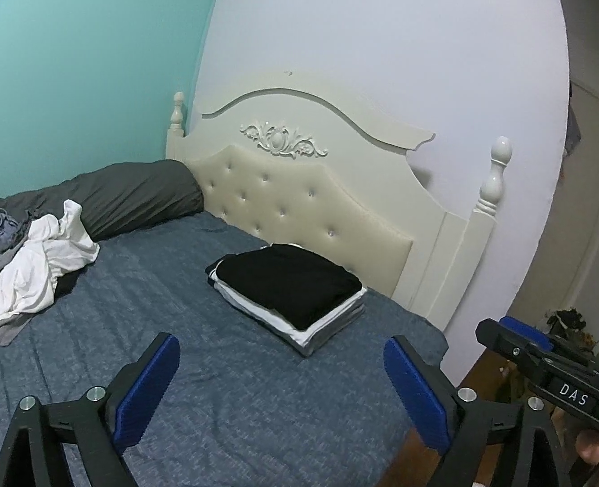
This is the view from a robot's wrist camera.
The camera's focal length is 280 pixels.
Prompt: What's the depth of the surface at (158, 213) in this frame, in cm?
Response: 101.4cm, roughly.

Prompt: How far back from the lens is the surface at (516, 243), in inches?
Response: That's 24.9in.

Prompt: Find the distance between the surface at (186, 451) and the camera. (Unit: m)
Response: Looks like 0.328m.

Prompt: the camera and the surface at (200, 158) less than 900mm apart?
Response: no

